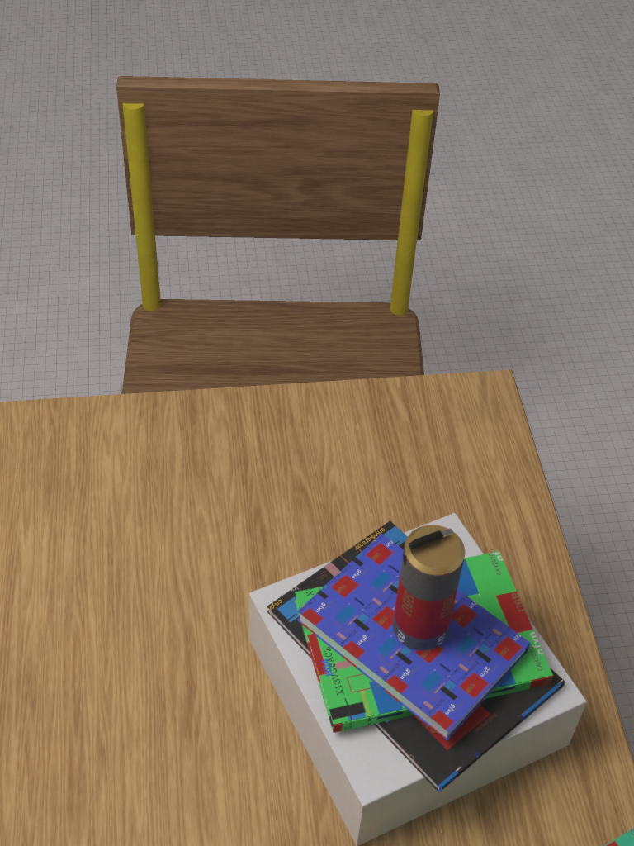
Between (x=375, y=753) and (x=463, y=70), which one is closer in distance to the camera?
(x=375, y=753)

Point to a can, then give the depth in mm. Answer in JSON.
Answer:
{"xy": [428, 589], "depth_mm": 1051}

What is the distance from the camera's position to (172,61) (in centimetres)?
311.0

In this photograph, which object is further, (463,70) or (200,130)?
(463,70)

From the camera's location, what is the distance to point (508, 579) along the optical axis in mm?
1209

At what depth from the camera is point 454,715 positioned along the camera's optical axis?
108.9cm

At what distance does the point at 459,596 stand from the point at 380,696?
130mm

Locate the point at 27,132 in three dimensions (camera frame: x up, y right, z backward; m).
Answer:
(0.696, -0.694, -2.887)

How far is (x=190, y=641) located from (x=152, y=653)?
42 millimetres

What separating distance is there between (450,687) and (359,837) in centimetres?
16.8

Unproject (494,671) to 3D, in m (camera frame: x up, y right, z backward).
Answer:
(-0.231, 0.166, -1.120)

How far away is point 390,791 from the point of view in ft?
3.554

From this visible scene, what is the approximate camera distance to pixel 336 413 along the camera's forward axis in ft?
4.938

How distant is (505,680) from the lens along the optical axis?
1134 millimetres

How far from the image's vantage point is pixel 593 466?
226.3cm

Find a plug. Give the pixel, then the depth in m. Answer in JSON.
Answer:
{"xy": [429, 539], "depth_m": 1.042}

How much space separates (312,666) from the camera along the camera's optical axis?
3.820ft

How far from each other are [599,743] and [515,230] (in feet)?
5.511

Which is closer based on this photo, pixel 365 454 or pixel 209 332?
pixel 365 454
